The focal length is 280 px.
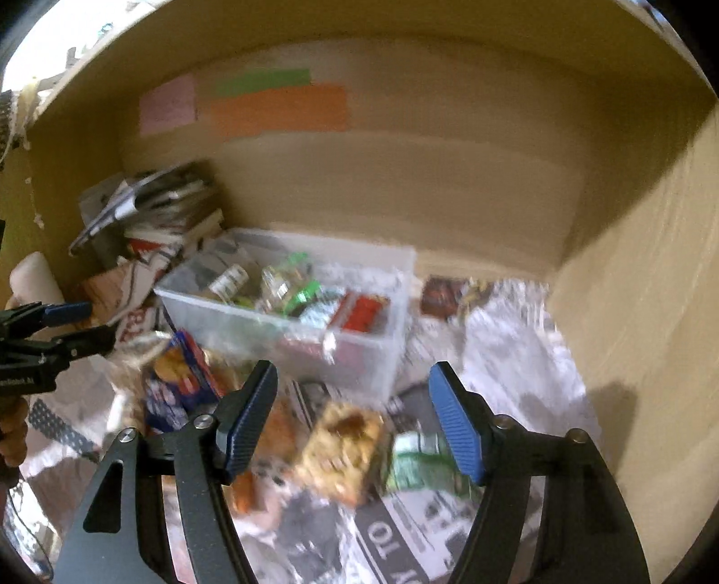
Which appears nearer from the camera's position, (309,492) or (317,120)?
(309,492)

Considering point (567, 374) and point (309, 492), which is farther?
point (567, 374)

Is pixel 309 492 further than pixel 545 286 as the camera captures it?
No

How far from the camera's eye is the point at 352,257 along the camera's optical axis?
0.375m

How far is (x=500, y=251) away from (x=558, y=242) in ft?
0.299

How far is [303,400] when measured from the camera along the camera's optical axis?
0.764ft

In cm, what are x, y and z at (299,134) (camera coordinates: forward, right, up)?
(31.0, -7.5, 20.3)

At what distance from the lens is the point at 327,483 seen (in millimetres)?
146

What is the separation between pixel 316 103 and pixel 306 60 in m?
0.062

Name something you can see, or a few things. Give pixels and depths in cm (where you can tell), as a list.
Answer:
- blue cookie bag [179,383]: 15.8 cm
- clear plastic bin [359,355]
- small green packet [415,460]: 16.7 cm

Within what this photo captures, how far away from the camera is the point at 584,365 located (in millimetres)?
232

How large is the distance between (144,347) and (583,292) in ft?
1.600

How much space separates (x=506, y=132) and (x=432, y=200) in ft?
0.438

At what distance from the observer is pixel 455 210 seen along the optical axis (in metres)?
0.331

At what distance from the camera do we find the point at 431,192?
0.326 meters

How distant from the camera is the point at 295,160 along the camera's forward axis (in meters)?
0.334

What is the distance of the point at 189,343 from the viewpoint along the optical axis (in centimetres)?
19.1

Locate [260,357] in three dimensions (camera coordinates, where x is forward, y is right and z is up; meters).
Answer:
(0.254, -0.096, -0.064)
